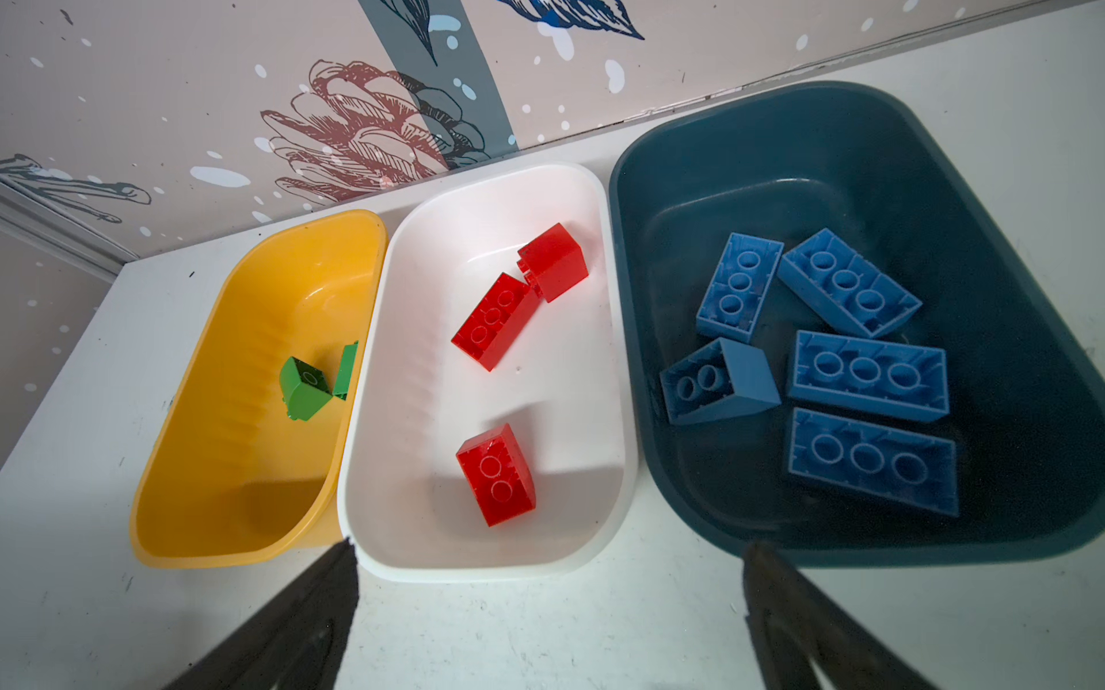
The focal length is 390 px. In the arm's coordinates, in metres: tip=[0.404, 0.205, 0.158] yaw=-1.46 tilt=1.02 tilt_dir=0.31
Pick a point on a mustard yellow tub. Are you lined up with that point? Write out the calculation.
Mustard yellow tub: at (197, 466)
Spot straight below the gripper: (631, 568)
Offset right in the picture ≈ -0.304 m
Offset up in the picture ≈ 0.066 m
Picture right, in the arm's axes = (cos(yaw), sin(yaw)) = (cos(-1.46), sin(-1.46)) = (0.111, -0.994)
Picture up, in the arm's axes = (-sin(yaw), cos(yaw)) = (0.994, 0.111)
Move = offset right × picture right + offset up × picture up = -0.304 × (0.111, -0.994) + 0.066 × (0.994, 0.111) = (0.032, 0.310) m
New position = tip + move = (0.404, 0.205) + (0.032, 0.310) = (0.436, 0.515) m
Length of the move = √(0.032² + 0.310²) = 0.312 m
Lined up (within 0.02 m)? 0.312 ≥ 0.02, so no
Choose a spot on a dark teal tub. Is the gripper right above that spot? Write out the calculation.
Dark teal tub: at (838, 150)
Spot straight below the gripper: (631, 568)
Offset right in the picture ≈ 0.163 m
Offset up in the picture ≈ 0.217 m
Picture right, in the arm's axes = (cos(yaw), sin(yaw)) = (cos(-1.46), sin(-1.46)) = (0.111, -0.994)
Picture up, in the arm's axes = (-sin(yaw), cos(yaw)) = (0.994, 0.111)
Move = offset right × picture right + offset up × picture up = 0.163 × (0.111, -0.994) + 0.217 × (0.994, 0.111) = (0.234, -0.138) m
New position = tip + move = (0.404, 0.205) + (0.234, -0.138) = (0.638, 0.067) m
Length of the move = √(0.234² + (-0.138)²) = 0.272 m
Lined up (within 0.02 m)? 0.272 ≥ 0.02, so no
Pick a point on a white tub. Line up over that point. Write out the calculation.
White tub: at (568, 418)
Spot straight below the gripper: (631, 568)
Offset right in the picture ≈ -0.030 m
Offset up in the picture ≈ 0.082 m
Picture right, in the arm's axes = (cos(yaw), sin(yaw)) = (cos(-1.46), sin(-1.46)) = (0.111, -0.994)
Picture up, in the arm's axes = (-sin(yaw), cos(yaw)) = (0.994, 0.111)
Move = offset right × picture right + offset up × picture up = -0.030 × (0.111, -0.994) + 0.082 × (0.994, 0.111) = (0.078, 0.039) m
New position = tip + move = (0.404, 0.205) + (0.078, 0.039) = (0.482, 0.244) m
Length of the move = √(0.078² + 0.039²) = 0.087 m
Lined up before moving (within 0.02 m)? 0.087 ≥ 0.02, so no
